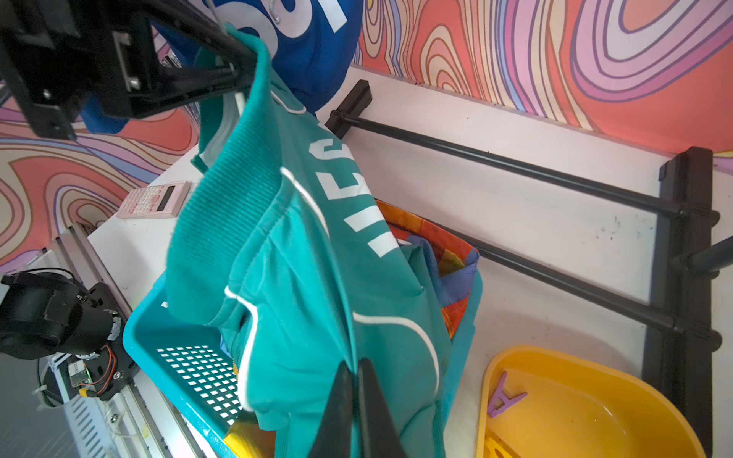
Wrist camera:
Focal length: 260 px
Q1. Were both items moved onto the same ray from the camera without changing their distances, which would be the occluded one, the purple clothespin @ (504, 399) or the teal jacket @ (302, 254)?
A1. The purple clothespin

Q2. To make the teal jacket @ (302, 254) as far from the camera as the rainbow patchwork jacket @ (444, 254), which way would the teal jacket @ (302, 254) need to move, toward the camera or away from the camera?
A2. Away from the camera

Q3. Should the camera swing right or left to bring the purple clothespin @ (504, 399) toward the centre of the view?
A3. Right

Q4. If you cut the picture in two and binned the half without the purple clothespin @ (504, 399), which half, left or right, did you bin?
A4. Left

Q5. Which direction, right or left, do you sweep the rainbow patchwork jacket @ (444, 254) to get it closer to the gripper, as the camera sees it?
A5. Left

